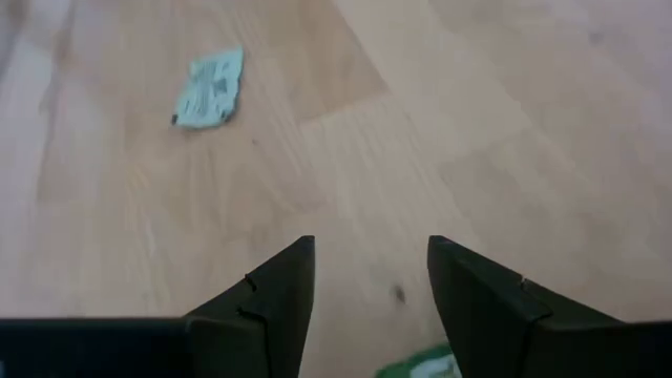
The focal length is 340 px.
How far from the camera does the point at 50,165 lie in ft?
0.671

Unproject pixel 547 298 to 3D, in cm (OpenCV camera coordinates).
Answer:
(4.1, 2.1, 6.5)

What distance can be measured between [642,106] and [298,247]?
15.4cm

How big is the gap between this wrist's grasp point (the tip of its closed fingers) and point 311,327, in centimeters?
4.2

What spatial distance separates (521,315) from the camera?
0.061 meters

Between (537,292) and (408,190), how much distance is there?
8.0cm

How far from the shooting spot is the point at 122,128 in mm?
206

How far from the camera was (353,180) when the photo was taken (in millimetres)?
153

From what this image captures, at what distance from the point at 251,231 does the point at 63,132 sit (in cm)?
16.3

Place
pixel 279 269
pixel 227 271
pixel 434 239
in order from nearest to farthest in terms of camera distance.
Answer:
pixel 279 269 → pixel 434 239 → pixel 227 271

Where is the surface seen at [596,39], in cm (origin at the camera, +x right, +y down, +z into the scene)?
(12.5, -7.3, 16.2)

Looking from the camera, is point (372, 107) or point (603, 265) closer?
point (603, 265)

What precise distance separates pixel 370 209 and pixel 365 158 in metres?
0.027

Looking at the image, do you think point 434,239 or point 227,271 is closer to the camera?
point 434,239

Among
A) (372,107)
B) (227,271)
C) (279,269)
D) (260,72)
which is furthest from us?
(260,72)

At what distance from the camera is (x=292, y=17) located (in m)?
0.225

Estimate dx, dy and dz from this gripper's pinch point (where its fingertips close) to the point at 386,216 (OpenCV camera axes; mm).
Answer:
(10, -8, 32)

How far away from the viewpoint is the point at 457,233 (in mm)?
132

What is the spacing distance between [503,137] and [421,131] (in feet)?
0.115

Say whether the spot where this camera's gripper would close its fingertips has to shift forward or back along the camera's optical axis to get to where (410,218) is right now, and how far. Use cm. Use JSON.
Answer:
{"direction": "forward", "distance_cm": 3.0}

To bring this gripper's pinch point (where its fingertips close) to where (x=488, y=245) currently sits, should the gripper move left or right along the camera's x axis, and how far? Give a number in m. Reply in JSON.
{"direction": "right", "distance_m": 0.046}

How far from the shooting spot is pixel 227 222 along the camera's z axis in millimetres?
157

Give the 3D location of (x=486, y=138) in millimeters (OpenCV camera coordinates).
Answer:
(66, -23, 149)

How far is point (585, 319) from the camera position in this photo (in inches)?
2.26

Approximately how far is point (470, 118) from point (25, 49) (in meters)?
0.360

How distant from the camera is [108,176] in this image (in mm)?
189
